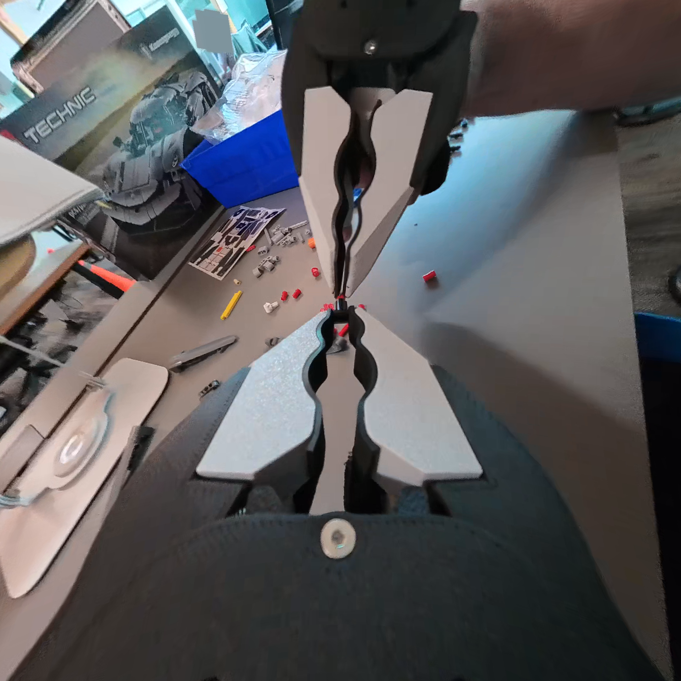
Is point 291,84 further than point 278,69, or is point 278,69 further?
point 278,69

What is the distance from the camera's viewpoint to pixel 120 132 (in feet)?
1.554

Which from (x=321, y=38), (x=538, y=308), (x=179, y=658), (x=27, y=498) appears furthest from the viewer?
(x=27, y=498)

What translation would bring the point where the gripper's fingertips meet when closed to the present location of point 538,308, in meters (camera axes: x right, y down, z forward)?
(0.124, -0.004, 0.027)

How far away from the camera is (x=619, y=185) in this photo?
0.655 feet

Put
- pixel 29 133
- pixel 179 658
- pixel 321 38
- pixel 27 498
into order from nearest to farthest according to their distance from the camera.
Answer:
pixel 179 658, pixel 321 38, pixel 27 498, pixel 29 133

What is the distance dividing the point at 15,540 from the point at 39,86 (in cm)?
87.6

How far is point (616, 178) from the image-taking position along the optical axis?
204mm

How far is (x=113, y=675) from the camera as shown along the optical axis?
0.119ft

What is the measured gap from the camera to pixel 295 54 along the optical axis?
14.3 cm

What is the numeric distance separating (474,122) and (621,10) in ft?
0.511

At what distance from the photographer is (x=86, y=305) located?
12.017 ft

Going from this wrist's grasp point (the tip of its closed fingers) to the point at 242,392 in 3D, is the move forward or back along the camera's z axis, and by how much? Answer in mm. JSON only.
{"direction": "back", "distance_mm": 67}

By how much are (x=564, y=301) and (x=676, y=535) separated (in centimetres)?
11.7

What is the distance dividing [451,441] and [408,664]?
4.2cm

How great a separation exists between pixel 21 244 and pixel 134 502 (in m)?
0.336

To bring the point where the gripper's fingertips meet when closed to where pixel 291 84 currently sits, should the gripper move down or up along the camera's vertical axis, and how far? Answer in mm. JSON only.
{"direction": "up", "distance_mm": 114}

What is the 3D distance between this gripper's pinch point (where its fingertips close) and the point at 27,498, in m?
0.418

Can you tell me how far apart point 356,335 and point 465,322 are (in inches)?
4.36

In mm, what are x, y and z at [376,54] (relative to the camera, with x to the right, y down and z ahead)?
(16, -131, 132)

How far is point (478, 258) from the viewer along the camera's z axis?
0.221m

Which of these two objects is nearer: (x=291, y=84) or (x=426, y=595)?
(x=426, y=595)

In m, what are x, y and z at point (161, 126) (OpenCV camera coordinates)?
(-0.320, -0.383, 0.510)

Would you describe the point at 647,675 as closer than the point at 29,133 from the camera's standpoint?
Yes

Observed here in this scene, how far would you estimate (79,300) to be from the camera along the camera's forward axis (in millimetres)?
3899

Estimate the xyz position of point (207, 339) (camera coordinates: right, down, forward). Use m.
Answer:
(-0.159, -0.001, 0.341)

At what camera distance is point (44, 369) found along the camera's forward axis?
8.559ft
